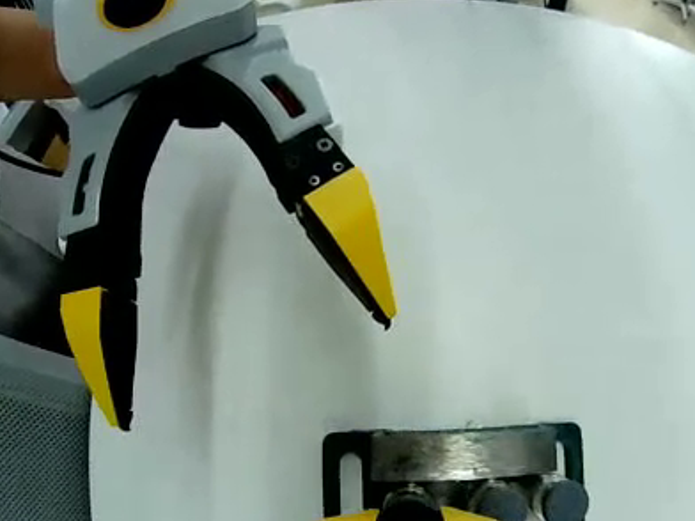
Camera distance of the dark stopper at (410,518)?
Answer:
Roughly 101 millimeters.
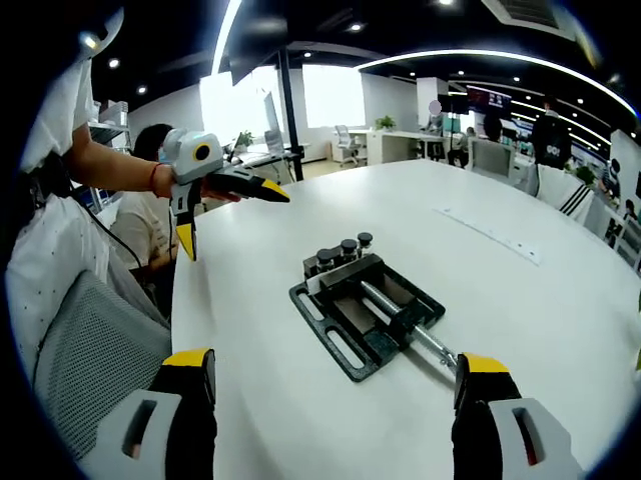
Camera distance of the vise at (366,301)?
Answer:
Roughly 228 millimeters.
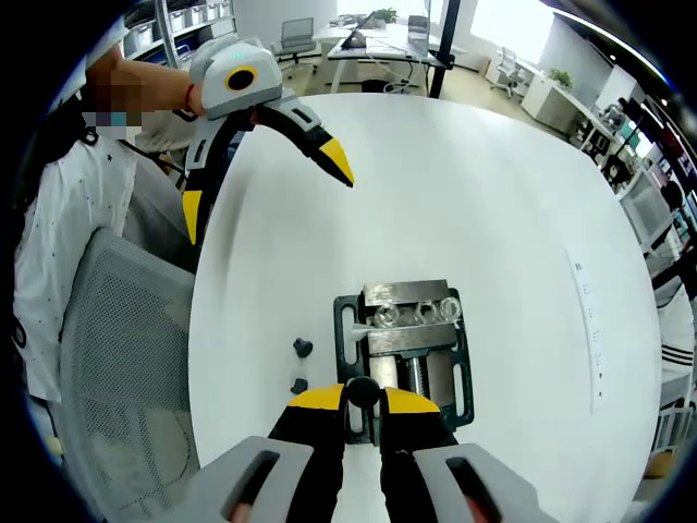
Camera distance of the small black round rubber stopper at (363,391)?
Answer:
Roughly 112 millimeters.
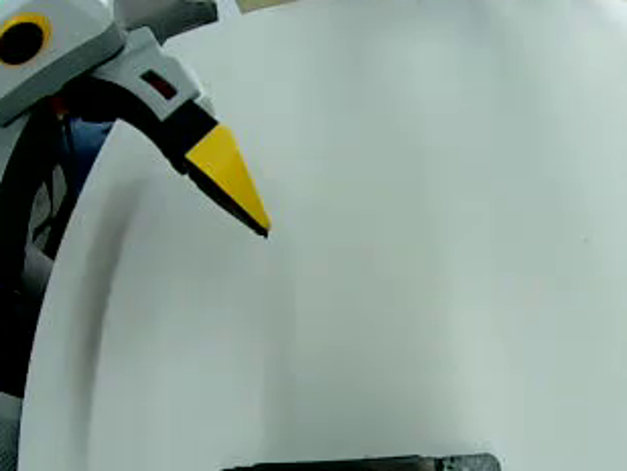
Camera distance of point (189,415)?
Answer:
Roughly 216 millimeters.
